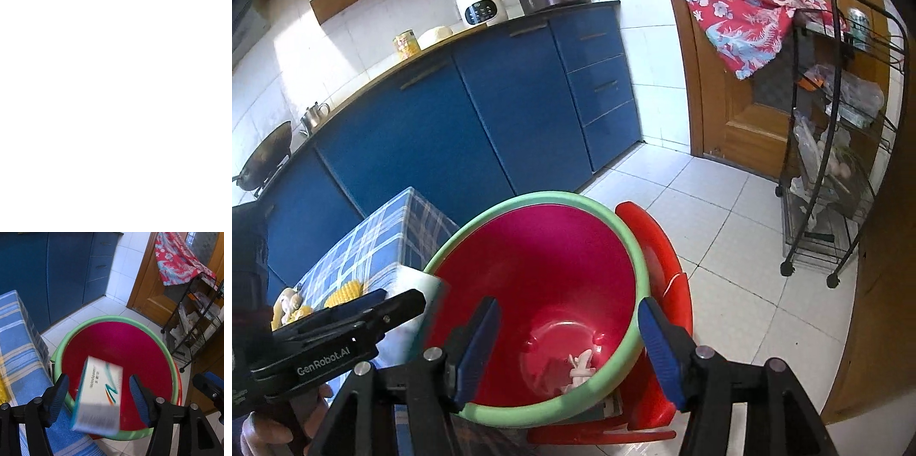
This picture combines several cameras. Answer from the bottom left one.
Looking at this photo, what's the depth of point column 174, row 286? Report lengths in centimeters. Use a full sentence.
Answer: Point column 174, row 286 sits 91.4 centimeters from the camera.
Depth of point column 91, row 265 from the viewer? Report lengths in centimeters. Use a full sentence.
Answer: Point column 91, row 265 lies at roughly 83.0 centimeters from the camera.
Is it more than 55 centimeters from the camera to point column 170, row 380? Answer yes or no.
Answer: No
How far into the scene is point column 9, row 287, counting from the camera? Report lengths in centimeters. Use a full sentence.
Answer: Point column 9, row 287 is at a depth of 38.5 centimeters.
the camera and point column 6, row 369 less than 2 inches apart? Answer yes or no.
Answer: No
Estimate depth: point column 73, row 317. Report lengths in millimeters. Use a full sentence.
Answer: Relative to the camera, point column 73, row 317 sits at a depth of 1017 millimeters.
